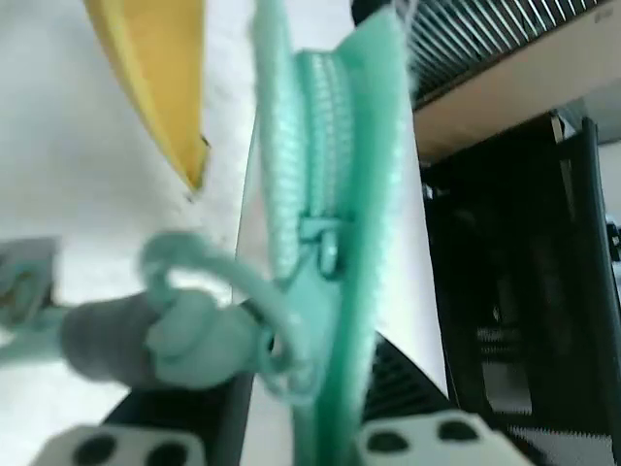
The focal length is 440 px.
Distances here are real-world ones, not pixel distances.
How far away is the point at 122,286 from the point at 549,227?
524 mm

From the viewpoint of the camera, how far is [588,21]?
951mm

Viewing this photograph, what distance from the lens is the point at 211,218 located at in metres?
0.34

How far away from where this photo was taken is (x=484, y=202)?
0.67 meters

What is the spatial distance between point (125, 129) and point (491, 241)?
1.752ft

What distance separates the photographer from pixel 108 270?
0.875ft

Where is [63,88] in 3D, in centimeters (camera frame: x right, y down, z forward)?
(-15.8, -9.0, 27.2)

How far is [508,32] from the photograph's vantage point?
3.437 ft

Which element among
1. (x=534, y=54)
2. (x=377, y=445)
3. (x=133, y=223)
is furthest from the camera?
(x=534, y=54)

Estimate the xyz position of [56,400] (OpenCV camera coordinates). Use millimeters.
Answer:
(-141, 90, 236)

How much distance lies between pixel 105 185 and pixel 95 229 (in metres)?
0.03

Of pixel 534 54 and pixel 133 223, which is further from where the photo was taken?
pixel 534 54

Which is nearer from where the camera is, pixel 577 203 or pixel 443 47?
pixel 577 203

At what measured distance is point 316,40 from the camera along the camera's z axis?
0.51 metres

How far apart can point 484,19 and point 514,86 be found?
0.25 meters

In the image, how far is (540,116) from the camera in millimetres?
1379

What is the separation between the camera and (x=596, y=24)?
3.161 ft

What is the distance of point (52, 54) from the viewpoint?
27.1 centimetres

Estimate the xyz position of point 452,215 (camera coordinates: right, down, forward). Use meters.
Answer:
(0.220, -0.030, 0.719)

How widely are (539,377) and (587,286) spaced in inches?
5.27

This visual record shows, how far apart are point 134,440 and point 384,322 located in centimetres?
45.6

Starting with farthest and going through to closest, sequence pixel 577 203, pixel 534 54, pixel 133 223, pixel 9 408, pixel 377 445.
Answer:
pixel 534 54 > pixel 577 203 > pixel 133 223 > pixel 9 408 > pixel 377 445

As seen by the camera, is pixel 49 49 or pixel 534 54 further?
pixel 534 54
